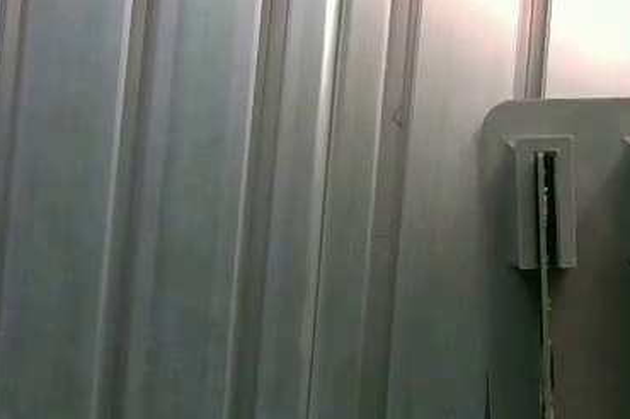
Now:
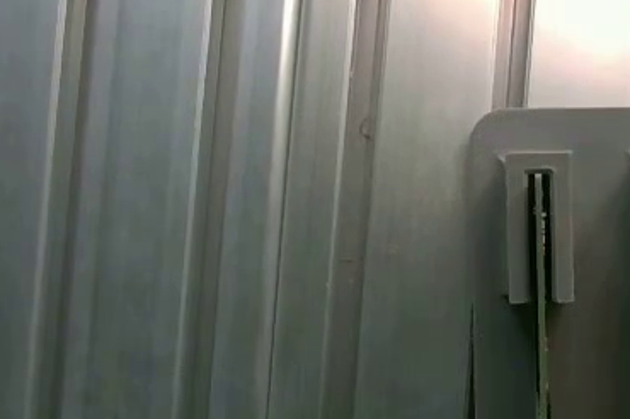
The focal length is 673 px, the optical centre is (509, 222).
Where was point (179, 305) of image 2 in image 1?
[234, 272]
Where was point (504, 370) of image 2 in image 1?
[522, 330]
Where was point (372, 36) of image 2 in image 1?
[404, 33]
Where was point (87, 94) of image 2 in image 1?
[151, 85]
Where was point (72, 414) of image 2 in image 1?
[140, 368]
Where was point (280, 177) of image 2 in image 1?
[322, 159]
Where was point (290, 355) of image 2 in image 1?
[332, 316]
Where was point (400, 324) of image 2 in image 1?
[430, 289]
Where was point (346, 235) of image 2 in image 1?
[381, 211]
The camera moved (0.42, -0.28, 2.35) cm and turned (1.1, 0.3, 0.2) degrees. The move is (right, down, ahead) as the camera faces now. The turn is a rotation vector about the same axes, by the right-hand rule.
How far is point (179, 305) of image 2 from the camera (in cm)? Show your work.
Same point in image 1: (234, 272)
Lens distortion: small
With the camera's turn undone = (234, 272) rotated by (-1.1, -0.3, -0.2) degrees = (230, 286)
Disparity in x = 230 − 179 = 51 px
Pixels from centre = 230 − 509 = -279 px
Depth = (focal length × move right − pixels from centre × move ahead) ÷ disparity = (673 × 0.42 − (-279) × 2.35) ÷ 51 = (282.66 − (-655.65)) ÷ 51 = 938.31 ÷ 51 = 18.4 cm
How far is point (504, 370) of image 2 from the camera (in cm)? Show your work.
Same point in image 1: (522, 330)
Lens distortion: small
With the camera's turn undone = (522, 330) rotated by (-1.1, -0.3, -0.2) degrees = (519, 343)
Disparity in y = 343 − 370 = -27 px
Pixels from centre = 343 − 222 = 121 px
Depth = (focal length × move down − pixels from centre × move ahead) ÷ disparity = (673 × (-0.28) − 121 × 2.35) ÷ (-27) = (-188.44 − 284.35) ÷ (-27) = -472.79 ÷ (-27) = 17.5 cm
